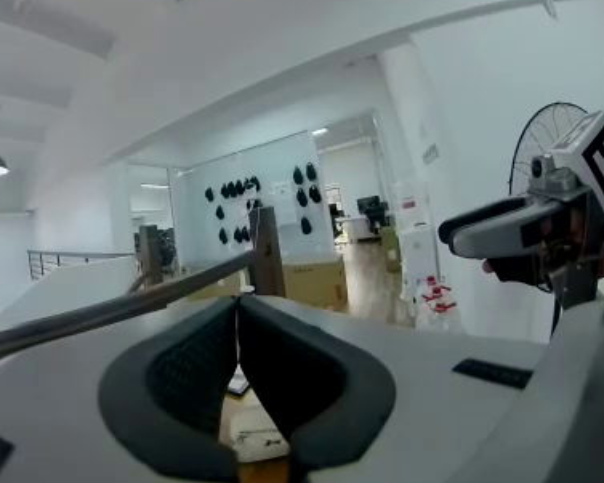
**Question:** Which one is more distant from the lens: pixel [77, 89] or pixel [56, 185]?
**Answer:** pixel [56, 185]

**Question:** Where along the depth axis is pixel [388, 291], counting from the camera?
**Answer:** 10.5 ft

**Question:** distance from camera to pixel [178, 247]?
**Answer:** 12.2 ft

